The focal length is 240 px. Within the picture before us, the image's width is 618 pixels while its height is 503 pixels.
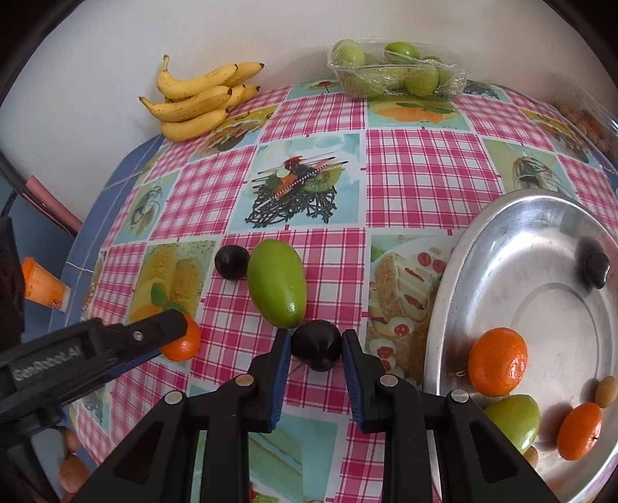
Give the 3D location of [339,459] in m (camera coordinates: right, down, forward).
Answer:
(0.015, 0.109, 0.107)

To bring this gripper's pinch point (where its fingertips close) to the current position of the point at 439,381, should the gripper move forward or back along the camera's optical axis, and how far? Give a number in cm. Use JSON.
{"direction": "back", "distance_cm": 4.3}

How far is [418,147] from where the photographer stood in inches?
7.25

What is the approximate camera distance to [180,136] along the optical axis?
316 millimetres

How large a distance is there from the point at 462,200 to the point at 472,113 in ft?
0.523

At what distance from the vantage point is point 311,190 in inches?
7.61

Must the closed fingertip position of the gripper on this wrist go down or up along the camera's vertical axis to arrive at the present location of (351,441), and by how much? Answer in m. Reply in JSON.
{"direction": "down", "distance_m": 0.061}

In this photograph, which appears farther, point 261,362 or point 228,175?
point 228,175

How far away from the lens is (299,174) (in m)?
0.206

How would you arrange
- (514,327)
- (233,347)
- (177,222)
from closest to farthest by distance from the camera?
1. (514,327)
2. (233,347)
3. (177,222)

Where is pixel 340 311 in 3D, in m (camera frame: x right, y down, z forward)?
(0.017, 0.024, 0.146)

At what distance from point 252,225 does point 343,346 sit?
133 mm

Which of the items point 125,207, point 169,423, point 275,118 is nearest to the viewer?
point 169,423

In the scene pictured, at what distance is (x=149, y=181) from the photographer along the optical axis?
30.9 cm

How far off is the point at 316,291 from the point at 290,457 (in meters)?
0.111

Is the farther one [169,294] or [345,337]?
[169,294]

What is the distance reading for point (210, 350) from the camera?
0.158 metres

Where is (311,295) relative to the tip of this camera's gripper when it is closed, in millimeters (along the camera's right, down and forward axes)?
(-2, -22, 26)

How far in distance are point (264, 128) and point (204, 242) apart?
0.171m

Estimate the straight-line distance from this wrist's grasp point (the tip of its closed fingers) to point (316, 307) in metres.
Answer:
0.026

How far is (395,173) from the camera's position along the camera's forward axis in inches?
7.02

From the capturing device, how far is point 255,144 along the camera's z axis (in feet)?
0.812

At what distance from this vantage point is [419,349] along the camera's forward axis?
0.124 m

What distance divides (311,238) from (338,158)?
8.9 centimetres

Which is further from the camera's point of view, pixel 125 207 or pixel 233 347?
pixel 125 207

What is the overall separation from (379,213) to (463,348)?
0.360 ft

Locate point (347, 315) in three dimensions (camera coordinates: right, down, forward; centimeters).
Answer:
(2.1, 2.6, 14.4)
